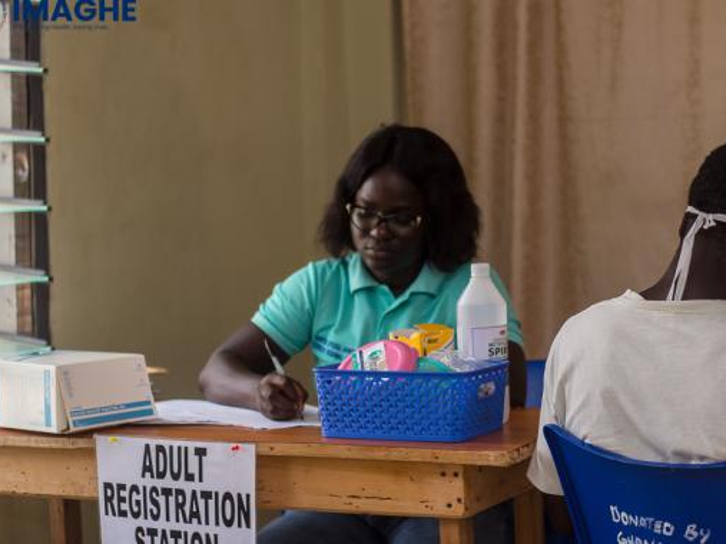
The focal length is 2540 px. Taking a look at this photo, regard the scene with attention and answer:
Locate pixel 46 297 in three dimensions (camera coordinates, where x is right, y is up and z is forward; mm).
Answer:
(-830, -66, 6667)

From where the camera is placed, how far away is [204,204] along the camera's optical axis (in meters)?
8.14

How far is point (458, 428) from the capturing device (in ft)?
16.1

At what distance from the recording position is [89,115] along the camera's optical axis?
7354 mm

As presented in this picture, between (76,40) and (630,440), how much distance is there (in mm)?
3388

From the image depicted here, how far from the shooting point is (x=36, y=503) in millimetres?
7061

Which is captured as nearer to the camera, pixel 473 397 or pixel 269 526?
pixel 473 397

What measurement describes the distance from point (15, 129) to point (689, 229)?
2.62 meters

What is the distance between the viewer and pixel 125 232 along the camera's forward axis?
25.0ft

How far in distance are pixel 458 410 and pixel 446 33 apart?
4.04 metres

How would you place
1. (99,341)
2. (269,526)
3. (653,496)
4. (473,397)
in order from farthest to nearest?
(99,341), (269,526), (473,397), (653,496)

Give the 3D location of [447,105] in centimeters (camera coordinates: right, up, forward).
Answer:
(29, 58, 880)

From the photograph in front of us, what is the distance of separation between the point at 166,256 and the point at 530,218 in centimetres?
136

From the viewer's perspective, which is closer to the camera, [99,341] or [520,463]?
[520,463]

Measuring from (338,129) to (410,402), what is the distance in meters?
4.31

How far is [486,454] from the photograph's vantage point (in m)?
4.73

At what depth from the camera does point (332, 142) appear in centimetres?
913

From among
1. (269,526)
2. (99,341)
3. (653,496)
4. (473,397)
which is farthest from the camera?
(99,341)

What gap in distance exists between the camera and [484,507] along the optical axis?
194 inches

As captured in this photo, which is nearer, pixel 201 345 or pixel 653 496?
pixel 653 496

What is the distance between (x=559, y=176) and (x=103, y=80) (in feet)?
5.81

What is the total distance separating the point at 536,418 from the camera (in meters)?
5.42

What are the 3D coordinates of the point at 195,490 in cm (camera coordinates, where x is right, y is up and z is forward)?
(-35, -45, 527)
